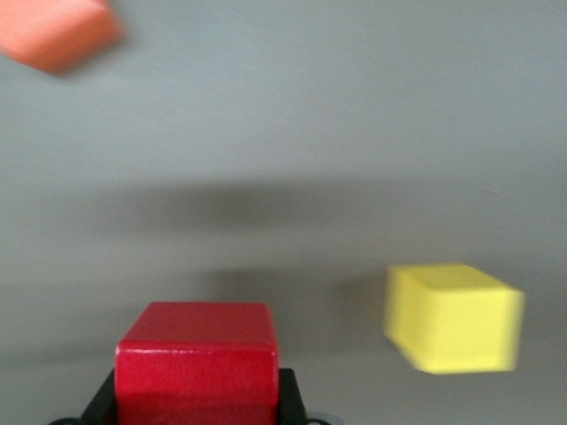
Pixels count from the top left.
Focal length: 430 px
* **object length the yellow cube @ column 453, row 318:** 4 in
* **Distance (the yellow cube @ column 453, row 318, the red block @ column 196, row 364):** 6 in
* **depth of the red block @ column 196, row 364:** 5 in
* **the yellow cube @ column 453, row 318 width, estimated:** 3 in
